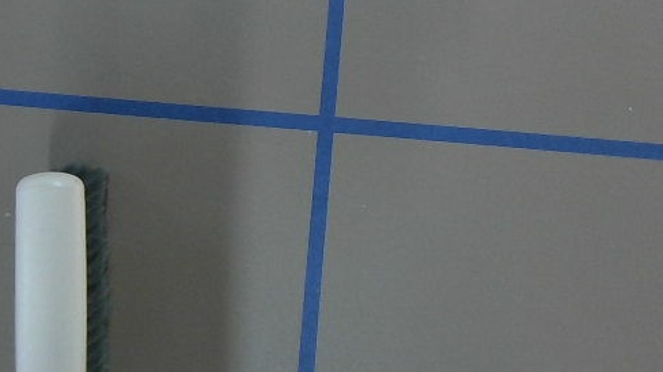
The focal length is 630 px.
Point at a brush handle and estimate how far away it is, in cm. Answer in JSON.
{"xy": [49, 197], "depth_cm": 34.0}
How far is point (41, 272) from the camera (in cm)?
33.9
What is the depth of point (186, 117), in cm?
39.6
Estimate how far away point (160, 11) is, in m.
0.400
